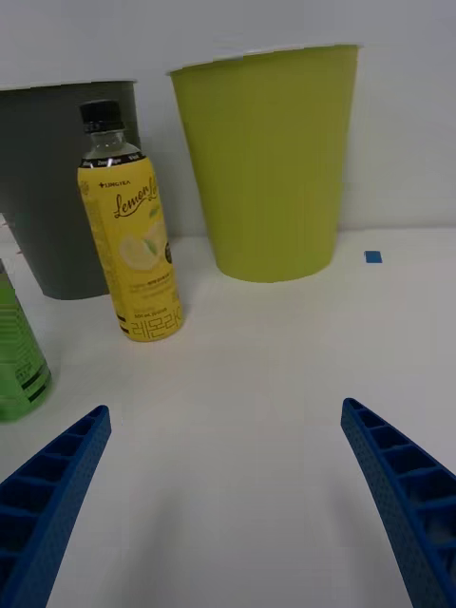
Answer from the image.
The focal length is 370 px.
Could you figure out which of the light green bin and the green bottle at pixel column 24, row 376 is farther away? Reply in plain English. Measured from the camera, the farther of the light green bin and the green bottle at pixel column 24, row 376 is the light green bin.
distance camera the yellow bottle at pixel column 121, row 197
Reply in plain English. The depth of the yellow bottle at pixel column 121, row 197 is 29.2 cm.
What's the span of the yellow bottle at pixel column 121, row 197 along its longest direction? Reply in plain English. The object referred to as the yellow bottle at pixel column 121, row 197 is roughly 20.5 cm long.
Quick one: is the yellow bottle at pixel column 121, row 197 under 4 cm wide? no
